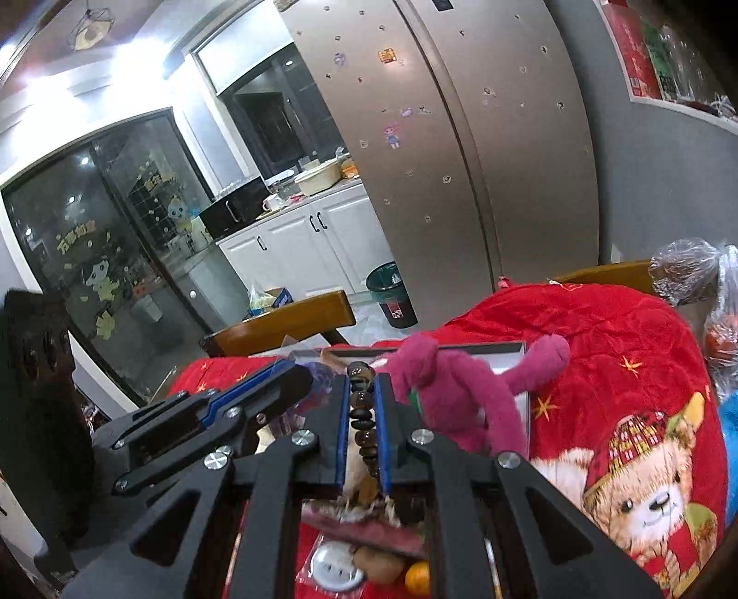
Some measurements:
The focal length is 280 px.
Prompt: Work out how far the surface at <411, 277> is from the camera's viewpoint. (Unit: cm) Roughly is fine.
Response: 122cm.

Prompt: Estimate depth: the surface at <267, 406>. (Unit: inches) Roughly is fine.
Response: 5in.

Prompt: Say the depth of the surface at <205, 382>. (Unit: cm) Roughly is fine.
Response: 50cm.

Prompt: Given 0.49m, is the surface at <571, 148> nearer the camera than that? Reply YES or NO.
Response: NO.

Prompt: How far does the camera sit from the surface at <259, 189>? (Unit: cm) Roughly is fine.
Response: 180cm.

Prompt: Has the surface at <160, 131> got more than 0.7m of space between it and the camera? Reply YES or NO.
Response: YES.

